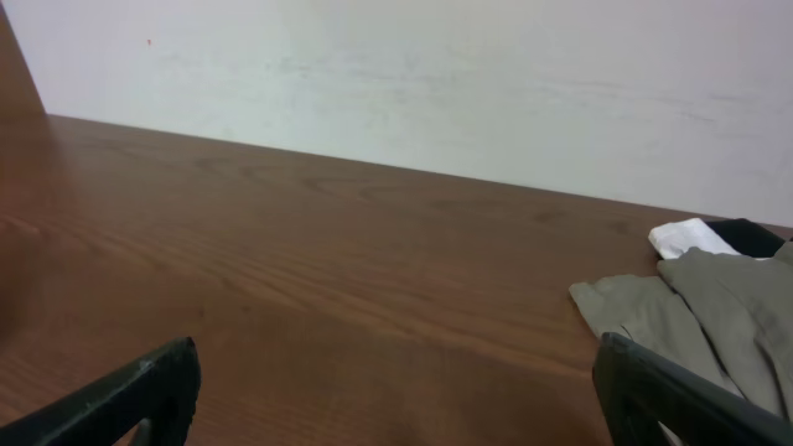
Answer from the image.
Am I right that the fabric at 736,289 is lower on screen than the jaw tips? no
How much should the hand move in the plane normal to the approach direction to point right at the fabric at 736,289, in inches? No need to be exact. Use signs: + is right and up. (10, -4)
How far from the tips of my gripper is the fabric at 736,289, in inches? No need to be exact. 13
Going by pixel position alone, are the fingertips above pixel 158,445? yes
